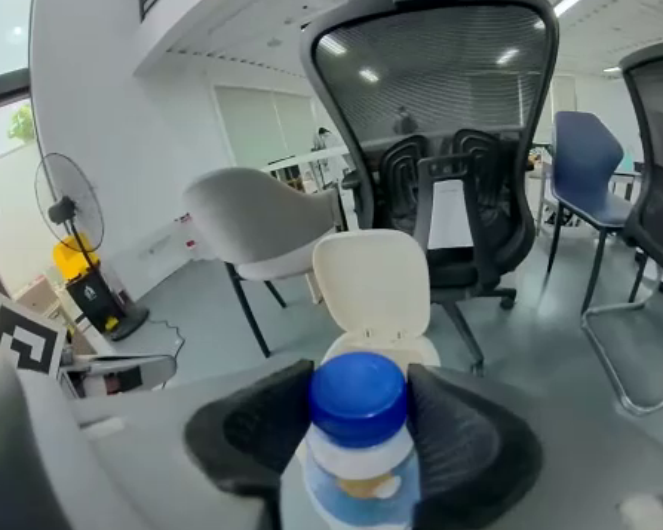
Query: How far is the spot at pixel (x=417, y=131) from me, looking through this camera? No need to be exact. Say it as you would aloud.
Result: forty-two centimetres
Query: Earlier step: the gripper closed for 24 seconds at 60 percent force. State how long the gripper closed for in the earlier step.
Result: 24 seconds
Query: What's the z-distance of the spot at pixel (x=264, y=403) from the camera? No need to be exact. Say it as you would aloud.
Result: eight centimetres
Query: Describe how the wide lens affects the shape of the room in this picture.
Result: Curved, fisheye-like distortion
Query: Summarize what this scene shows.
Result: A black gripper holds a bottle with a blue cap in a bright room with white walls and a grey floor. Just beyond it is a white container with its lid open, surrounded by several chairs. A black standing fan is on the left.
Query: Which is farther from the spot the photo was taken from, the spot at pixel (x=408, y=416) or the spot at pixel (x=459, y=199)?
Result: the spot at pixel (x=459, y=199)
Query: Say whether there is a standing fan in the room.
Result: Yes, on the left
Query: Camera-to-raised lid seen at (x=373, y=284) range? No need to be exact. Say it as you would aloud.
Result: thirty-eight centimetres
